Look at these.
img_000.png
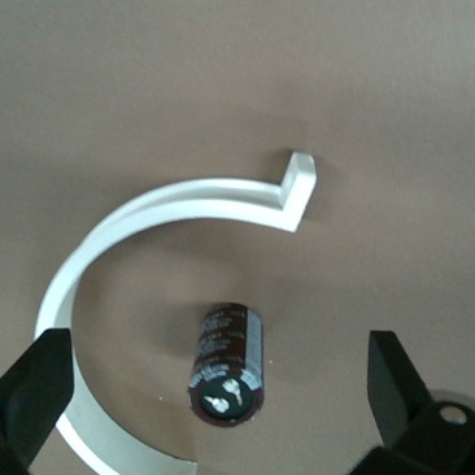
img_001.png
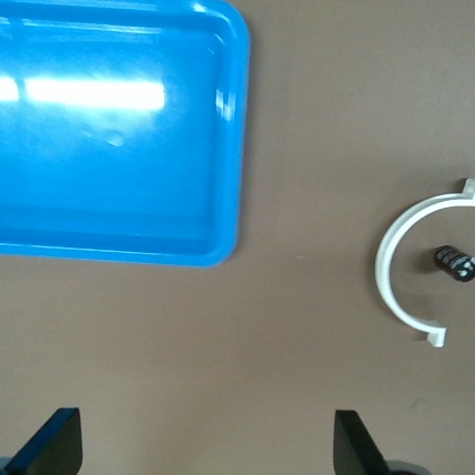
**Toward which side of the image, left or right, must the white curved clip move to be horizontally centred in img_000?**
Right.

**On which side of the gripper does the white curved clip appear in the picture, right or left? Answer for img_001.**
Right.

